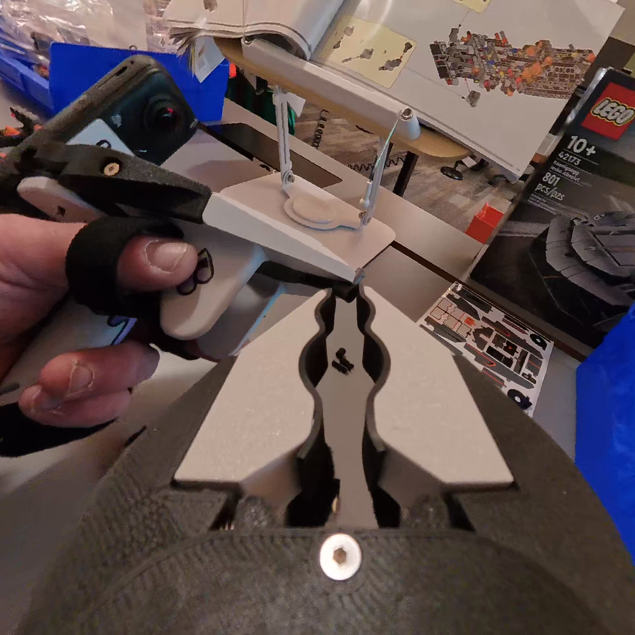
quick check: the spot at pixel <366, 140> or the spot at pixel <413, 23> closer to cam? Reply in plain English. Comparing the spot at pixel <366, 140> and the spot at pixel <413, 23>, the smaller distance from the camera belongs to the spot at pixel <413, 23>.
Given 0.3 m, is the spot at pixel <225, 78> nearer the camera than that? (Y/N) N
depth check: the spot at pixel <440, 488> vs the spot at pixel <405, 10>, which is farther
Reply in plain English. Between the spot at pixel <405, 10> and the spot at pixel <440, 488>, the one that lies farther from the camera is the spot at pixel <405, 10>.
Please tell me the depth of the spot at pixel <604, 260> as seen from the camera. Roughly is fine. Reply in plain English. In camera coordinates, the spot at pixel <604, 260> has a depth of 0.38 m.
If I'm looking through this camera, how far away is the spot at pixel <610, 210>? Roughly is fine. Reply in plain English. Relative to the camera, the spot at pixel <610, 210> sits at a depth of 0.36 m.
I need the actual distance from the spot at pixel <440, 488> to the spot at pixel <413, 23>, not the on-screen one. Roughly is fine. Reply in plain English. Straight-line distance, the spot at pixel <440, 488> to the spot at pixel <413, 23>: 0.44 m.
Find the distance between the spot at pixel <366, 140> and the spot at pixel <604, 260>. Roughly is fine. Reply in plain English. The straight-line distance between the spot at pixel <366, 140> and the spot at pixel <604, 260> is 3.54 m.
